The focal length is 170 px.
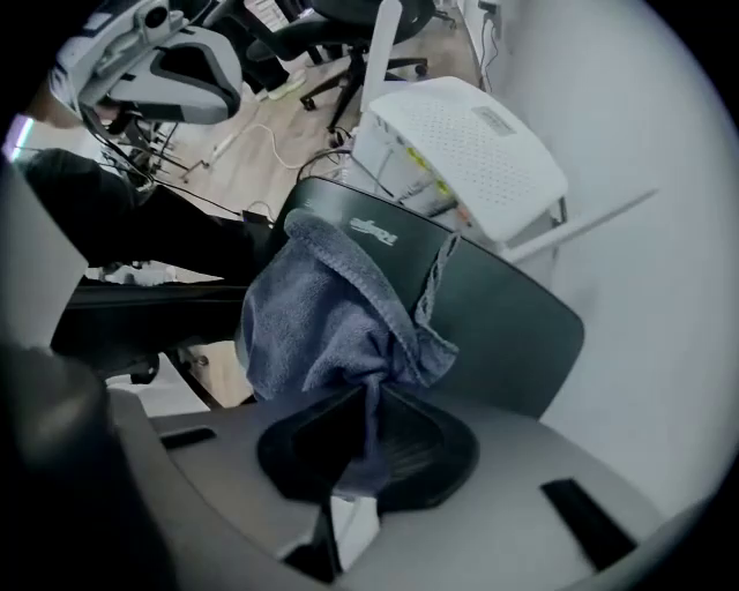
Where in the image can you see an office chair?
[310, 34]

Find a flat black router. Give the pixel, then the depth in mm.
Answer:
(508, 318), 91 mm

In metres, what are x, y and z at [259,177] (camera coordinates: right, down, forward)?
(-0.560, -0.584, 0.686)

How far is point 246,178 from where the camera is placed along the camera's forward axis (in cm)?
70.5

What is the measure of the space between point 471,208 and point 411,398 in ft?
0.422

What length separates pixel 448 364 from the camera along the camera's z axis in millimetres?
104

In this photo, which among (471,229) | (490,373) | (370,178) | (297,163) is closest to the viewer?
(490,373)

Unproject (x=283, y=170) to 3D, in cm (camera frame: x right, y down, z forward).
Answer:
(-40.4, -57.0, 65.4)

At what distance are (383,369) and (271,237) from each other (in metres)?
0.124

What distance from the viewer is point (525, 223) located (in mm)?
99

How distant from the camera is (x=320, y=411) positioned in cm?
6.4

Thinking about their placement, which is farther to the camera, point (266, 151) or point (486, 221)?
point (266, 151)

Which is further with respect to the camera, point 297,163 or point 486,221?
point 297,163

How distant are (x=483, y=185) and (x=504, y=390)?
0.145m

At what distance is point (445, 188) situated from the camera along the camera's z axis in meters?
0.120

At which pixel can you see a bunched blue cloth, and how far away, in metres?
[329, 318], 0.109 metres

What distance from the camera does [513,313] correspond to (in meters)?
0.091

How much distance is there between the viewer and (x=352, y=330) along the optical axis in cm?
10.2

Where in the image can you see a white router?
(462, 139)

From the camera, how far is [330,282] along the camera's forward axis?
10.9 centimetres

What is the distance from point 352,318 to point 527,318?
0.366 ft
